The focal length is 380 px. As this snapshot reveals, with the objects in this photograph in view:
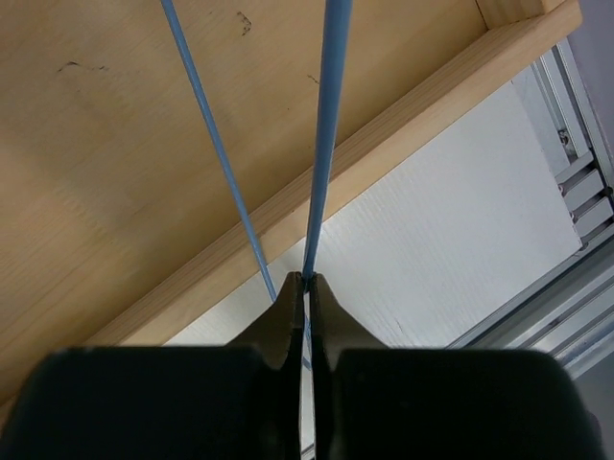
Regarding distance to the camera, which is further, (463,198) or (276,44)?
(463,198)

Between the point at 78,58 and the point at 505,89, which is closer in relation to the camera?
the point at 78,58

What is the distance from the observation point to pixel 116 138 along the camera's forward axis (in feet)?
0.668

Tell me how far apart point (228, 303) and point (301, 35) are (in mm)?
172

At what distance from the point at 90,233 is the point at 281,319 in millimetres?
173

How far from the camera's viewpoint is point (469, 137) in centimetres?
25.3

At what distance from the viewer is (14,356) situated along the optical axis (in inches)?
9.14

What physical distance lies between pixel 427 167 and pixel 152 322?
0.638ft

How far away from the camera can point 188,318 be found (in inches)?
7.71

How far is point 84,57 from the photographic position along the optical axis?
0.189 m

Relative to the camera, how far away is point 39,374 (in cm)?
3.3

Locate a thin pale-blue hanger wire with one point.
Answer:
(326,125)

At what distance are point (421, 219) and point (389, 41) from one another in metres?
0.118

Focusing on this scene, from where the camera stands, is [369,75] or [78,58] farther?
[369,75]

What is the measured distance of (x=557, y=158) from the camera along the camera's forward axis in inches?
11.58

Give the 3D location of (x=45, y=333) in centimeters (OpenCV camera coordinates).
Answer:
(-16.5, 6.2, 23.1)

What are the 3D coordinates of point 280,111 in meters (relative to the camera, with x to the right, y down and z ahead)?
(-0.017, -0.071, 0.217)

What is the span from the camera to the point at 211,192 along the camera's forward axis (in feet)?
0.733
